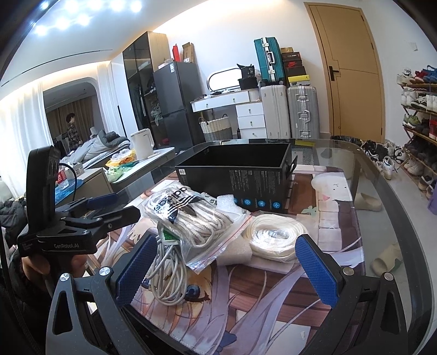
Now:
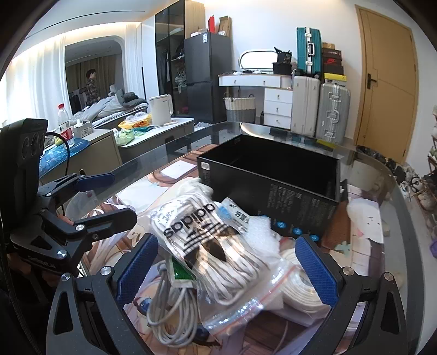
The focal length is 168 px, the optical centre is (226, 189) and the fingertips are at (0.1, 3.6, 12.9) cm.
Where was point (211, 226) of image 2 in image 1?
[184, 199]
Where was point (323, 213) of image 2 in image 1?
[274, 180]
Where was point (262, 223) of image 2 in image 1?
[227, 199]
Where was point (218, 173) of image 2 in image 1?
[192, 174]
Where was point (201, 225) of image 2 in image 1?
[178, 199]
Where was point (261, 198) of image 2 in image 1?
[226, 185]
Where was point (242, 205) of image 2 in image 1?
[215, 195]
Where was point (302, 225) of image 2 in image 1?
[262, 196]
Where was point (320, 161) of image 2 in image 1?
[275, 148]
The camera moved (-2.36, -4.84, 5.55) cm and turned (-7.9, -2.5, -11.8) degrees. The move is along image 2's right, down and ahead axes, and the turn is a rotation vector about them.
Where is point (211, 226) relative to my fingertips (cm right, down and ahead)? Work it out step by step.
Match in image 1: (184, 199)
Lens distortion: small
Without the rotation = (184, 199) rotated by (7.9, 2.5, 11.8) degrees = (193, 168)
Parallax in y = 168 - 226 = -58 px
Pixels from centre = 168 - 189 = -21 px
Depth = (focal length · move down - pixels from centre · move ahead) / parallax = (168 · (-4.84) - (-21) · 5.55) / (-58) = (-813.12 - (-116.55)) / (-58) = -696.57 / (-58) = 12.0 cm
Right of the camera = (x - centre x) · depth / focal length = (211 - 226) · 12.0 / 168 = -1.1 cm
Down from the camera = (y - centre y) · depth / focal length = (226 - 189) · 12.0 / 168 = 2.6 cm
Offset = (right, down, depth) - fingertips = (-1.1, 2.6, 12.0) - (0.1, 3.6, 12.9) = (-1.2, -1.0, -0.9) cm
Between the fingers? maybe
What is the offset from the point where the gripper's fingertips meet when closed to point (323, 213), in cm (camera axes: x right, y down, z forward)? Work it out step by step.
Match in image 1: (274, 180)
Lens distortion: significant, but it mostly cancels in the depth
Without the rotation = (274, 180) rotated by (7.9, 2.5, 11.8) degrees = (286, 167)
Parallax in y = 167 - 213 = -46 px
Pixels from centre = 167 - 189 = -22 px
Depth = (focal length · move down - pixels from centre · move ahead) / parallax = (168 · (-4.84) - (-22) · 5.55) / (-46) = (-813.12 - (-122.1)) / (-46) = -691.02 / (-46) = 15.0 cm
Right of the camera ≈ 9.9 cm
Down from the camera ≈ 2.4 cm
Offset = (right, down, depth) - fingertips = (9.9, 2.4, 15.0) - (0.1, 3.6, 12.9) = (9.8, -1.2, 2.1) cm
Between the fingers? no
